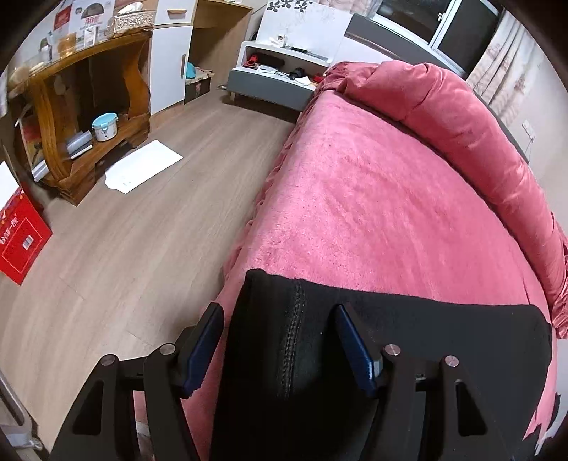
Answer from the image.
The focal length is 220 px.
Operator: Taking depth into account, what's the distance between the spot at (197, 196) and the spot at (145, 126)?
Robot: 0.496 m
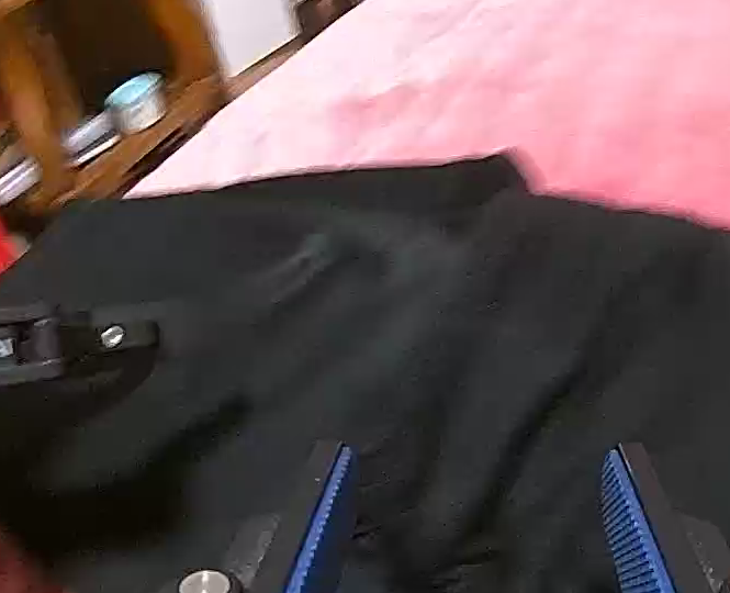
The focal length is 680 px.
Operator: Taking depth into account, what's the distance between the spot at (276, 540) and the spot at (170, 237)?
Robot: 0.282 m
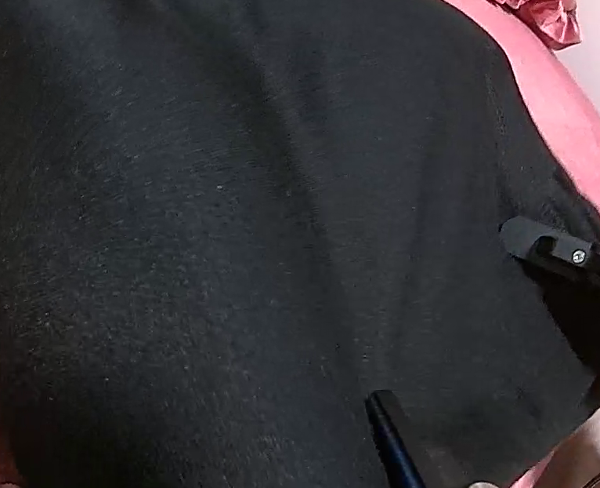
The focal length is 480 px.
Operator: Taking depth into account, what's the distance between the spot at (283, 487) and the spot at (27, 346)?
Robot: 0.049 m
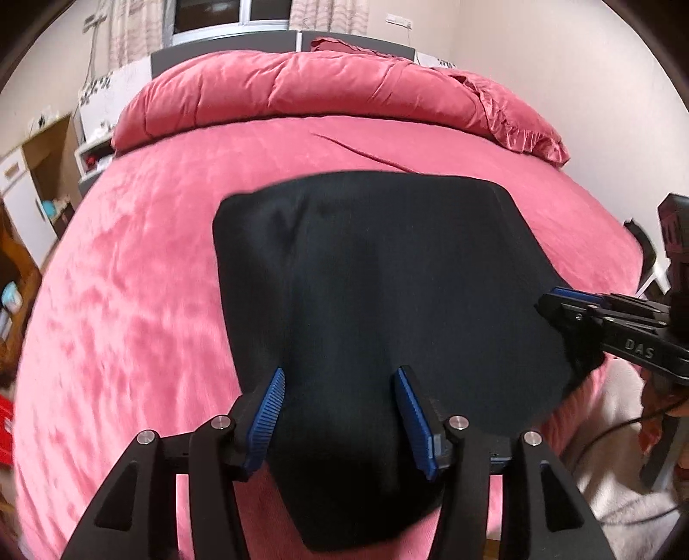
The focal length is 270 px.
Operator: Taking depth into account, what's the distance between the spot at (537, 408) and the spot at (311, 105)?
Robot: 0.710 m
